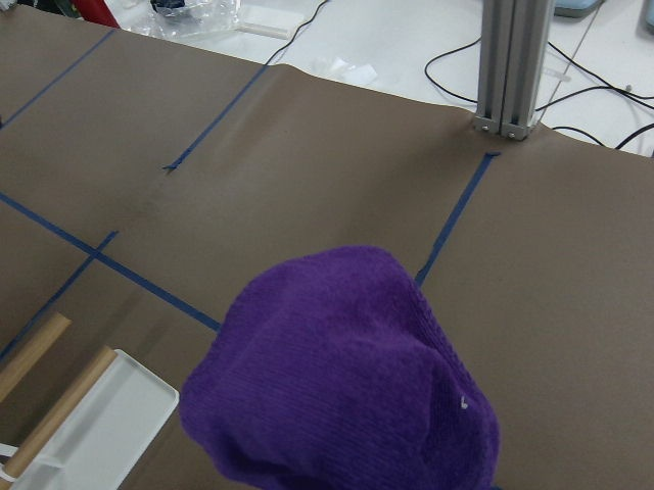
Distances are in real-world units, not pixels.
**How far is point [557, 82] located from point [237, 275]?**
~60.0 centimeters

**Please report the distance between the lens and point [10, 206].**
~72.2 centimeters

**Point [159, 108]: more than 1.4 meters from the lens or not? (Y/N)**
N

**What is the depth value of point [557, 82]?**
~76.4 centimeters

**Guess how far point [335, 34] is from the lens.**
~96.7 centimeters

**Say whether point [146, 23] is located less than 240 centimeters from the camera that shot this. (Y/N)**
Y

